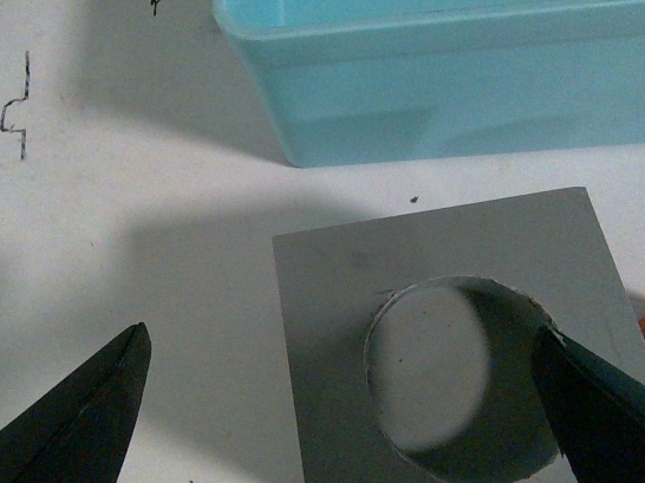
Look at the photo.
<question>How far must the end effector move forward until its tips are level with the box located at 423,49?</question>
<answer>about 6.5 cm</answer>
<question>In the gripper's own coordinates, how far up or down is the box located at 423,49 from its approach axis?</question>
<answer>up by 4.7 cm</answer>
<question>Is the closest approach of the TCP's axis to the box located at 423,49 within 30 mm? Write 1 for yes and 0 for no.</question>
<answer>0</answer>
